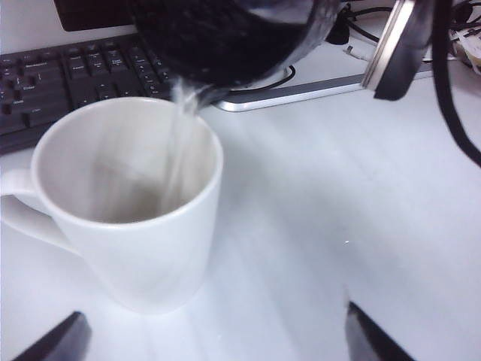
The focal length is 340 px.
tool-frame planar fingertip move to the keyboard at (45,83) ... Left by 18.2 cm / up by 0.3 cm.
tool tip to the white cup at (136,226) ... 5.7 cm.
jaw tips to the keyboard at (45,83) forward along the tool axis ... 26.0 cm.
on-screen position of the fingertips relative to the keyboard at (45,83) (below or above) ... Below.
